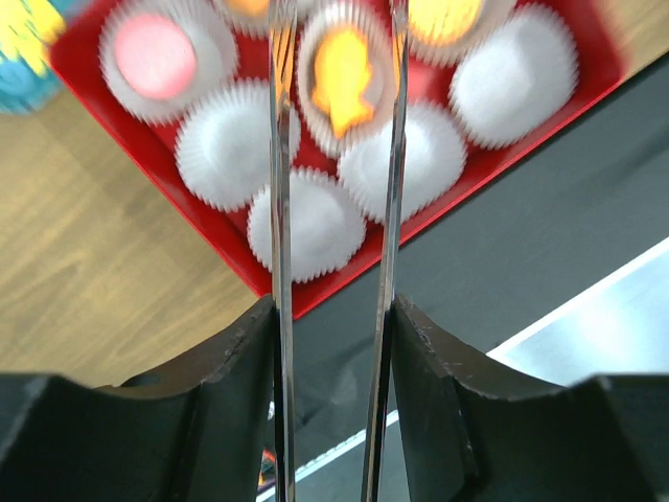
After the gripper moves 20 cm in its pointing direction, are the fingertips beyond the point level with the pink cookie? Reply YES or NO.
YES
In image coordinates, must the pink cookie move up or down to reach the red box at (150, 145)?
down
In the image, does the pink cookie appear to the left of the gripper? Reply YES or NO.
YES
Which way along the left-right axis of the frame is the red box at (150, 145) from the hand?
left
